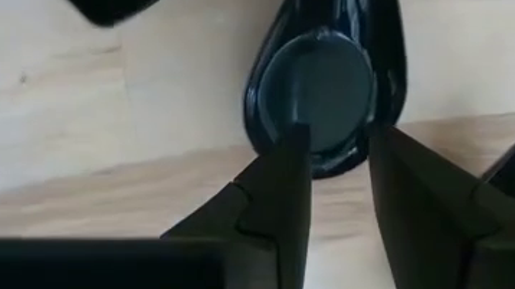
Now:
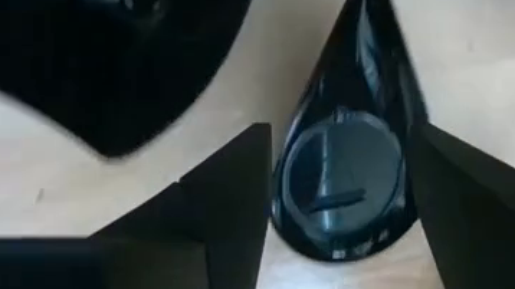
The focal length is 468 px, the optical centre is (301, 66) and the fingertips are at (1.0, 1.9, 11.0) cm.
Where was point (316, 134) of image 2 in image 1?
[294, 43]
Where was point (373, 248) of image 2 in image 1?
[343, 164]
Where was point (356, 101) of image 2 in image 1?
[334, 21]
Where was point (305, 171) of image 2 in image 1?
[281, 83]
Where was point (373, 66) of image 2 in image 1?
out of view
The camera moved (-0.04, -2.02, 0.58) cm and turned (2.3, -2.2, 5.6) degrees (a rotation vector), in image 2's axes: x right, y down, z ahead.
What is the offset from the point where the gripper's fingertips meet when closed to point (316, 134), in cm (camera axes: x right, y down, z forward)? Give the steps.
Same point in image 1: (294, 43)
Lens distortion: small
Without the rotation = (294, 43) rotated by (-2.3, 2.2, -5.6) degrees = (311, 62)
Shift in y = 62 - 134 = -72 px
Pixels from centre = 62 - 66 = -4 px
Depth = (focal length * move down - pixels from centre * move ahead) / shift = (468 * (-2.02) - (-4) * 0.58) / (-72) = (-945.36 - (-2.32)) / (-72) = -943.04 / (-72) = 13.1 cm
Right of the camera = (x - centre x) * depth / focal length = (316 - 301) * 13.1 / 468 = 0.4 cm
Down from the camera = (y - centre y) * depth / focal length = (134 - 66) * 13.1 / 468 = 1.9 cm
From the fingertips = (right, down, depth) - fingertips = (0.4, 1.9, 13.1) - (1.0, 1.9, 11.0) = (-0.6, 0.0, 2.1) cm
Between the fingers? no
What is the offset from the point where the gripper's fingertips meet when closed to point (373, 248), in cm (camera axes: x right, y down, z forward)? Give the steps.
Same point in image 1: (343, 164)
Lens distortion: small
Without the rotation = (343, 164) rotated by (-2.3, 2.2, -5.6) degrees = (372, 179)
Shift in y = 179 - 248 = -69 px
Pixels from centre = 179 - 66 = 113 px
Depth = (focal length * move down - pixels from centre * move ahead) / shift = (468 * (-2.02) - 113 * 0.58) / (-69) = (-945.36 - 65.54) / (-69) = -1010.9 / (-69) = 14.7 cm
Right of the camera = (x - centre x) * depth / focal length = (373 - 301) * 14.7 / 468 = 2.3 cm
Down from the camera = (y - centre y) * depth / focal length = (248 - 66) * 14.7 / 468 = 5.7 cm
From the fingertips = (right, down, depth) - fingertips = (2.3, 5.7, 14.7) - (1.0, 1.9, 11.0) = (1.3, 3.8, 3.7) cm
Between the fingers? no
